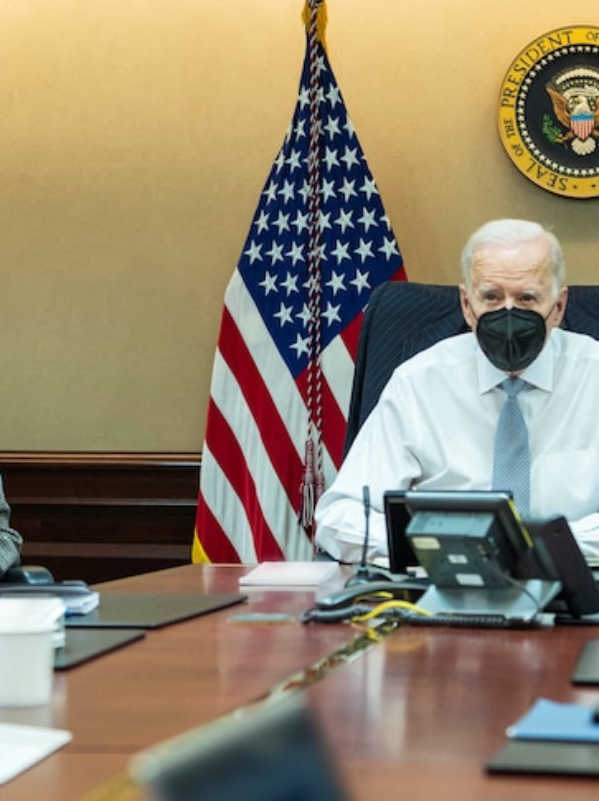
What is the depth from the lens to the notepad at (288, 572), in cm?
284.2
